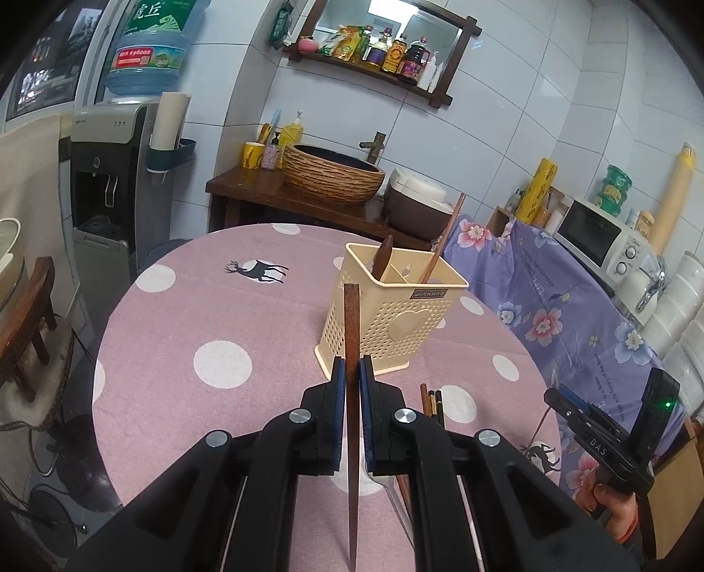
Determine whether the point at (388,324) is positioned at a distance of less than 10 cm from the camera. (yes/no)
No

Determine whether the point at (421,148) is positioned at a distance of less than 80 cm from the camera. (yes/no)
No

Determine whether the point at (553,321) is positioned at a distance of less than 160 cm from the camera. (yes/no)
Yes

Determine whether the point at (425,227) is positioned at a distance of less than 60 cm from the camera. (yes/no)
No

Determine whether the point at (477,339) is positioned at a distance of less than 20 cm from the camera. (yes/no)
No

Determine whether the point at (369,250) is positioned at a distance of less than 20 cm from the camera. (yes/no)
No

